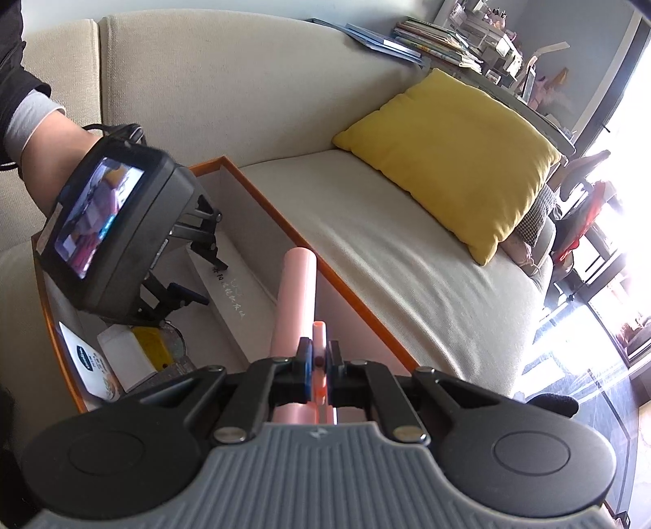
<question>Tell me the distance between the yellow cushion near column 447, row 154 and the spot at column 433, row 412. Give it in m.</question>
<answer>0.675 metres</answer>
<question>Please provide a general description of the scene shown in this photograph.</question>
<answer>A dark gripper is positioned over a box of assorted items resting on a light-coloured sofa, with a pink cylindrical object near its jaws. At the left, a person's hand is beside a dark device with a lit screen. A cushion lies on the sofa, and a cluttered surface and a bright area are visible in the background.</answer>
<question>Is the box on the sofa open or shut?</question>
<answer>Open.</answer>
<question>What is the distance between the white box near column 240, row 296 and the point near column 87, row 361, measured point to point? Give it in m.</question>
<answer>0.202 metres</answer>
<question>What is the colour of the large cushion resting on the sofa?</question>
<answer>The large cushion is yellow.</answer>
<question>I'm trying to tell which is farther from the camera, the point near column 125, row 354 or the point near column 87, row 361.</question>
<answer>the point near column 125, row 354</answer>
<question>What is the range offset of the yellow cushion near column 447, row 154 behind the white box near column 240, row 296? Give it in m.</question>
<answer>0.248 metres</answer>
